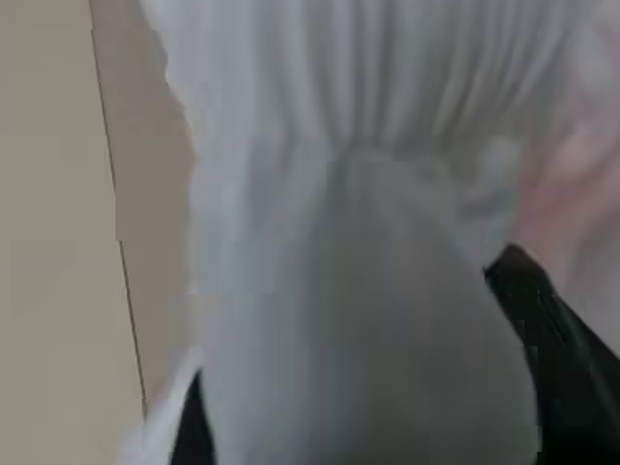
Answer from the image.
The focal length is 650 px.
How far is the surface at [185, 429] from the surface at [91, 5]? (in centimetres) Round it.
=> 33 centimeters
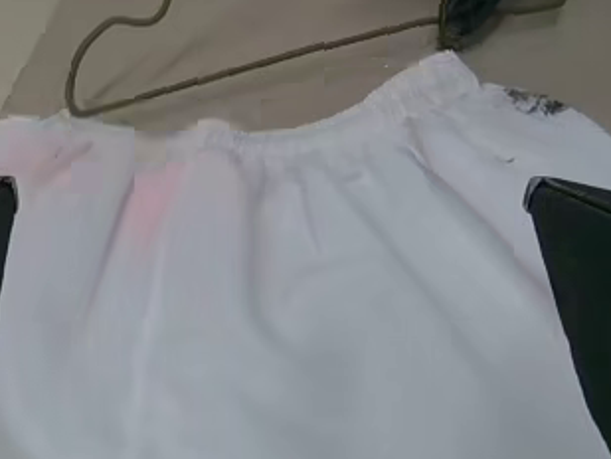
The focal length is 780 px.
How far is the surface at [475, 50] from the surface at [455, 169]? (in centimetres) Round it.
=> 12 centimeters
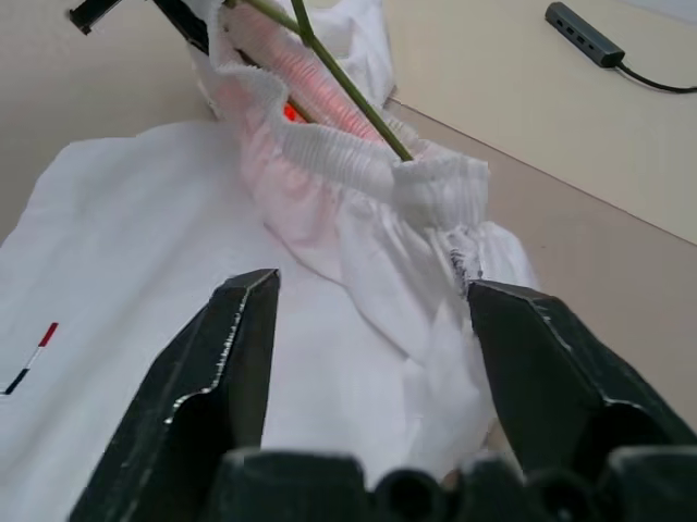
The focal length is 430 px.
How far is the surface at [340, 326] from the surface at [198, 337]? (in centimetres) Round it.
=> 14 centimeters
